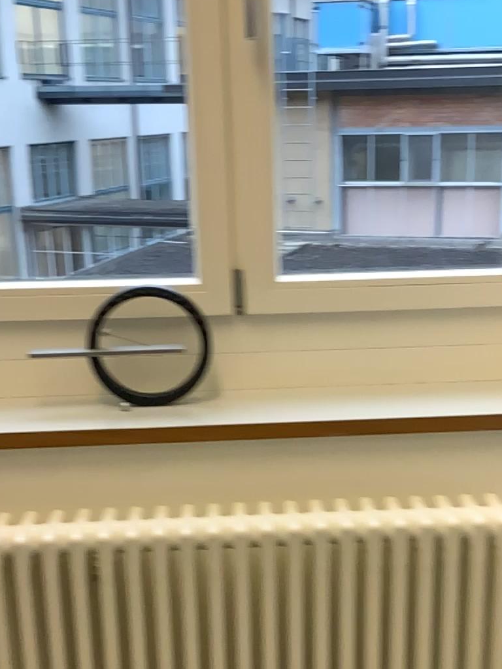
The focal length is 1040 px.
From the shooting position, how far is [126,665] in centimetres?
180

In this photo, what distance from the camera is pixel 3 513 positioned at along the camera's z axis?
1815mm

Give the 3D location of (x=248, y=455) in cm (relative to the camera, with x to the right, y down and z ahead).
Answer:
(0, 22, 191)

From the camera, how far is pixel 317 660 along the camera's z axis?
5.92 feet

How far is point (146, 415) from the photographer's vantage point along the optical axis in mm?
1912

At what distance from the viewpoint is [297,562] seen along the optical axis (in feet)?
5.80

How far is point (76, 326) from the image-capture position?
2031mm

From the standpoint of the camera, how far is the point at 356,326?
2045mm

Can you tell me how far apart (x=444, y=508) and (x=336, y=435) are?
239mm

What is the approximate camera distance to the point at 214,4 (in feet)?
6.23

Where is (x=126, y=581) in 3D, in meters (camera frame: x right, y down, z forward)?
(-0.21, 0.42, 1.76)

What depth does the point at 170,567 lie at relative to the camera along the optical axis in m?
1.77

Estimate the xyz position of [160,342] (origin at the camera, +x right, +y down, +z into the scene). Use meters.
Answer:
(-0.17, 0.02, 2.01)
